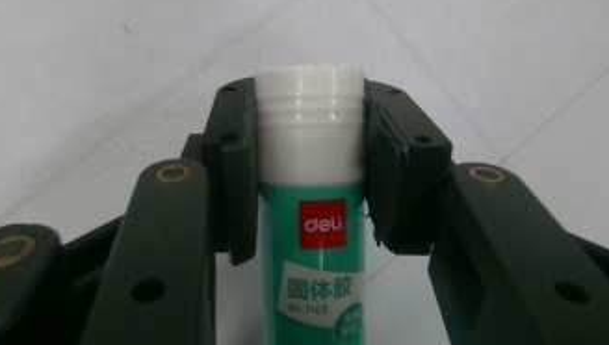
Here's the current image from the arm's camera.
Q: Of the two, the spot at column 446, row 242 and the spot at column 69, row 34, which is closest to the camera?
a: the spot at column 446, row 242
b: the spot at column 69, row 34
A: a: the spot at column 446, row 242
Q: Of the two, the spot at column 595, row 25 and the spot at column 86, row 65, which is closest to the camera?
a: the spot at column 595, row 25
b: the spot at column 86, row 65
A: b: the spot at column 86, row 65
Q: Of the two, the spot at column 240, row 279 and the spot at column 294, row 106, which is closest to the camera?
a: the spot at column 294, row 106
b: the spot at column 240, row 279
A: a: the spot at column 294, row 106
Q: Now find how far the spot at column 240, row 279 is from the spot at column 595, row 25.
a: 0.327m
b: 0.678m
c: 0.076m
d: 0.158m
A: d: 0.158m
